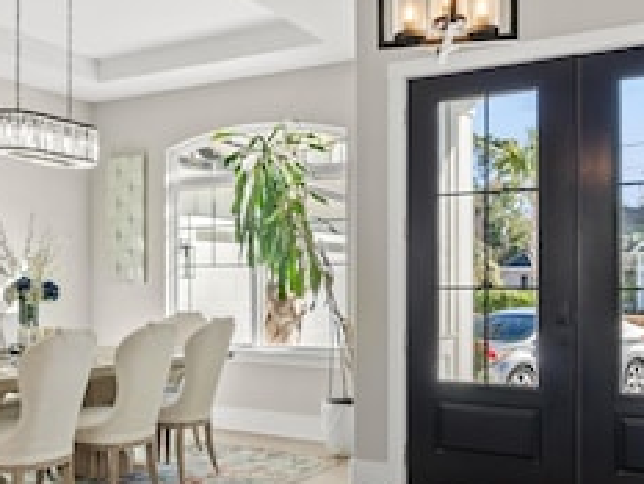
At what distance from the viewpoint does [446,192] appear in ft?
15.8

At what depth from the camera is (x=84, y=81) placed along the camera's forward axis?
275 inches

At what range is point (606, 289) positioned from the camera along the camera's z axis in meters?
4.40

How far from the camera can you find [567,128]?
4.53 meters

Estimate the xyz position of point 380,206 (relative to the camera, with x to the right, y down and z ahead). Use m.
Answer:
(0.30, -0.20, 4.94)

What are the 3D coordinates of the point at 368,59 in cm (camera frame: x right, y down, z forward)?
(24, -104, 501)

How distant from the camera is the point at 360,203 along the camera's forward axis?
500 cm

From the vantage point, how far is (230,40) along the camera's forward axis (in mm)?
6470

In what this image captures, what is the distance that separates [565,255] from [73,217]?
14.8 feet

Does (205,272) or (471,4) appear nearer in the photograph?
(471,4)

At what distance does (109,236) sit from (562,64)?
4337mm

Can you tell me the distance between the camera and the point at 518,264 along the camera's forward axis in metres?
4.60

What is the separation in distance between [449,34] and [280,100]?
14.6 feet

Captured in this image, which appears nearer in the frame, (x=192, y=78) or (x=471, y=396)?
(x=471, y=396)

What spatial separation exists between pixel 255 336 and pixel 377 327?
2.23 metres

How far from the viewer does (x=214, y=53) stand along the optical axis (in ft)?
21.4

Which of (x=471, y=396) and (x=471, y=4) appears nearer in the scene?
(x=471, y=4)

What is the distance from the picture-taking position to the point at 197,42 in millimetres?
6599

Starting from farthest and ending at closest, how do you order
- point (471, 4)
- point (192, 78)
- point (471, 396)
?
point (192, 78)
point (471, 396)
point (471, 4)

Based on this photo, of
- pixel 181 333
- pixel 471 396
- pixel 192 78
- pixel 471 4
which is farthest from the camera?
pixel 192 78

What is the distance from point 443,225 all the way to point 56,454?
7.85 ft

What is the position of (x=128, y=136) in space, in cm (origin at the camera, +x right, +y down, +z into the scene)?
(-175, -94, 746)

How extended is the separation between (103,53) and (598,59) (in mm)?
4002
